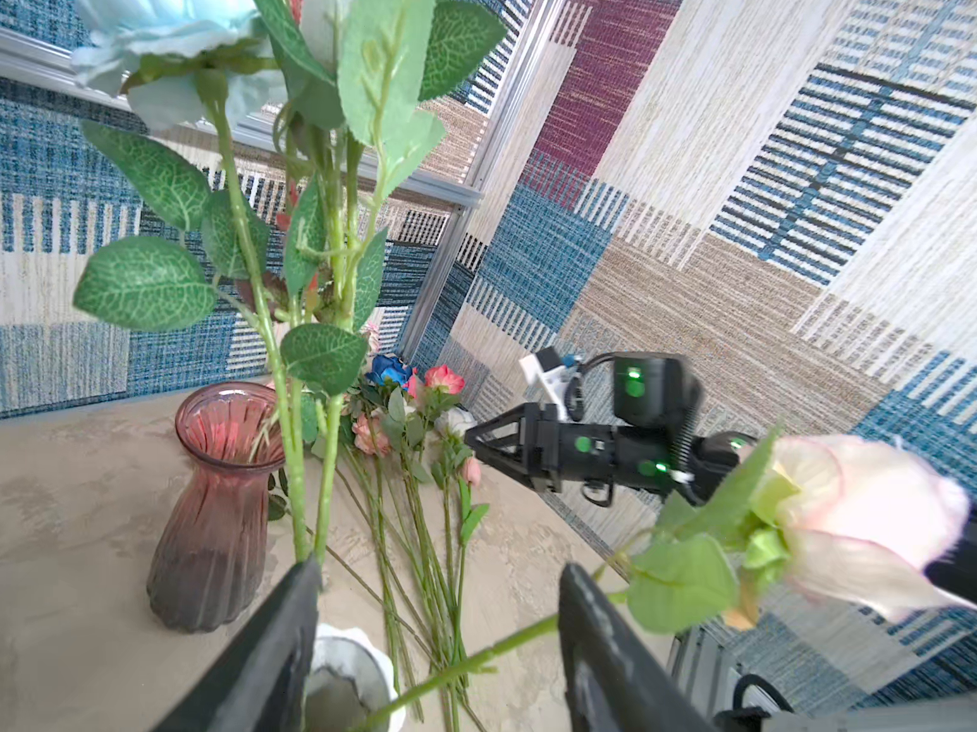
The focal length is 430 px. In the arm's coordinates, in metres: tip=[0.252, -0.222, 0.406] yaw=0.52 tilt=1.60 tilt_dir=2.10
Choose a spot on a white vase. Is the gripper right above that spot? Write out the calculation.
White vase: at (351, 680)
Spot straight below the gripper: below the picture
Gap right in the picture ~ 0.022 m
Gap up in the picture ~ 0.074 m
Picture right, in the arm's axes = (cos(yaw), sin(yaw)) = (cos(0.52), sin(0.52)) = (0.868, 0.497)
Picture up, in the arm's axes = (-sin(yaw), cos(yaw)) = (-0.497, 0.868)
Move = gap right * picture right + gap up * picture up = 0.022 * (0.868, 0.497) + 0.074 * (-0.497, 0.868) = (-0.018, 0.075) m
Target = tip + move = (0.252, -0.222) + (-0.018, 0.075) = (0.234, -0.147) m
Length of the move = sqrt((-0.018)**2 + 0.075**2) = 0.077 m
Lined up (within 0.02 m)? 0.077 >= 0.02, so no
